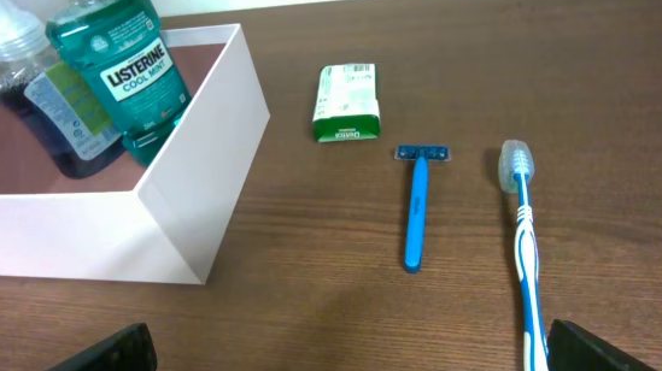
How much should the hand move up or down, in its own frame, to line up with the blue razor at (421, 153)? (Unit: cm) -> Down: 2.3 centimeters.
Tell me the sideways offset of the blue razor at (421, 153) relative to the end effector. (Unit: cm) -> Right: 6.2 centimeters.
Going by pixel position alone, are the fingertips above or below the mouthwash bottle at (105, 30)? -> Below.
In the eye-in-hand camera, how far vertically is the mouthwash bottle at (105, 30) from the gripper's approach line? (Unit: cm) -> Up: 6.8 centimeters.
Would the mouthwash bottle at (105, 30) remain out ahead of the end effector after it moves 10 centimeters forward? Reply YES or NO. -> YES.
